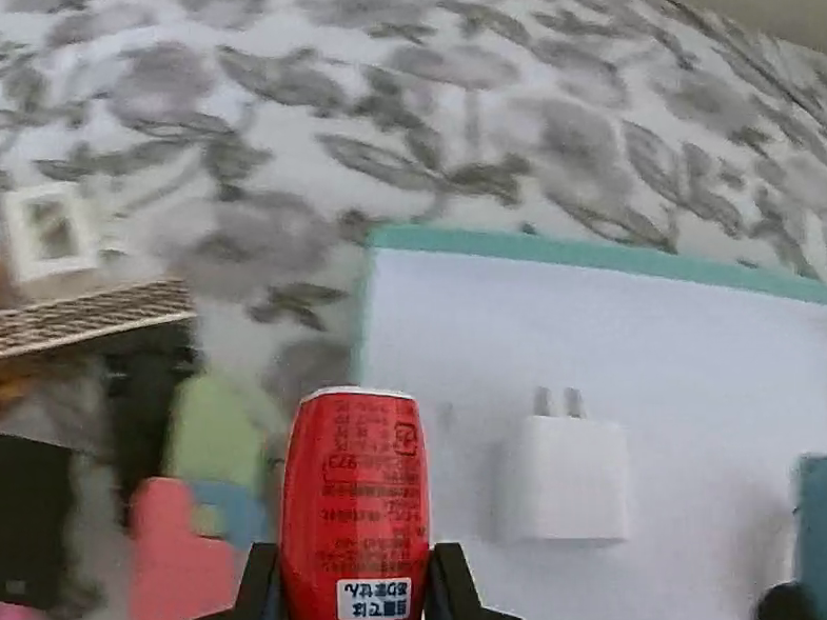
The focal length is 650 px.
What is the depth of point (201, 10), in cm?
32.8
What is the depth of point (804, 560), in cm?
12.9
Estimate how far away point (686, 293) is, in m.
0.26
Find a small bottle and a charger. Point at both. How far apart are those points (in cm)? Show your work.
Small bottle: pixel (354, 480), depth ~ 11.0 cm
Charger: pixel (565, 480), depth ~ 20.3 cm
Difference across the image ~ 7.1 cm
Depth difference = 20.3 - 11.0 = 9.3 cm
Straight-line distance = sqrt(difference across the image**2 + depth difference**2) = sqrt(7.1**2 + 9.3**2) = 11.7 cm
